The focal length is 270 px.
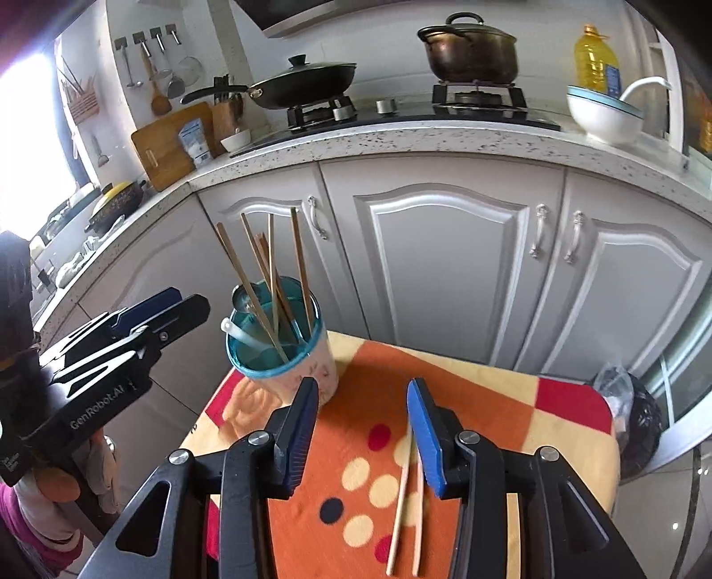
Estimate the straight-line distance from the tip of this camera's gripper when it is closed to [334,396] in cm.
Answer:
24.3

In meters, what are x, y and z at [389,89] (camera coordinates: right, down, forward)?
(0.106, -0.782, 0.705)

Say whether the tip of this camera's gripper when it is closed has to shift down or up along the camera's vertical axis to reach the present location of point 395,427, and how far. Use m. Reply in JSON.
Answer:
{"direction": "down", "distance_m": 0.098}

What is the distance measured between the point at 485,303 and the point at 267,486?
0.588 m

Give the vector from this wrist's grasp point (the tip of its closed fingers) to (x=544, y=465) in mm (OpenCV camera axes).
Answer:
(54, 8, -71)

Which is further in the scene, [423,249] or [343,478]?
[423,249]

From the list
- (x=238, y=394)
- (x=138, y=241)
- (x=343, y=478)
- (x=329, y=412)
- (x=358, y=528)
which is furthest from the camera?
(x=138, y=241)

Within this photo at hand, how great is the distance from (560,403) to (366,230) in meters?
0.472

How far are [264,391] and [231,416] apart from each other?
0.219ft

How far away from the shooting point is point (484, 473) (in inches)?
2.39

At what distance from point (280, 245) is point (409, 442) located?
0.581 meters

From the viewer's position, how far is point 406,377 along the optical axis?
0.355 metres

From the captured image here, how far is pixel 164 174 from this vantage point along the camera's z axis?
28.03 inches

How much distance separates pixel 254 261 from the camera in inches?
31.41

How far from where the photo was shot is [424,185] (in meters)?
0.422

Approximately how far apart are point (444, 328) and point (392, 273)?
0.668 feet

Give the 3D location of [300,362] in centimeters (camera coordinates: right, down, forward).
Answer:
(-5.8, 4.6, 26.9)

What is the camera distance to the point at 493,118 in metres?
0.326

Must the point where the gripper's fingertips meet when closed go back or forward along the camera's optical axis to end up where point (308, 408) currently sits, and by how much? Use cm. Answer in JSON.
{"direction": "back", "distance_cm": 3.2}

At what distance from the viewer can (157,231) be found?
569 millimetres

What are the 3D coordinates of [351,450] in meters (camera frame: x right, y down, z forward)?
(-0.008, 0.161, 0.302)

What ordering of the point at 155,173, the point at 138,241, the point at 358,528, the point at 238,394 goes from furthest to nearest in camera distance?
the point at 155,173
the point at 138,241
the point at 238,394
the point at 358,528

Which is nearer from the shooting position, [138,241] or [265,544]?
[265,544]

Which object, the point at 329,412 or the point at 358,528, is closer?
the point at 358,528

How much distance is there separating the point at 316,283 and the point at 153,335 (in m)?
0.645

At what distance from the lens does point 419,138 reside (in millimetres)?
340

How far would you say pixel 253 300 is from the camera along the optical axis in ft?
0.877
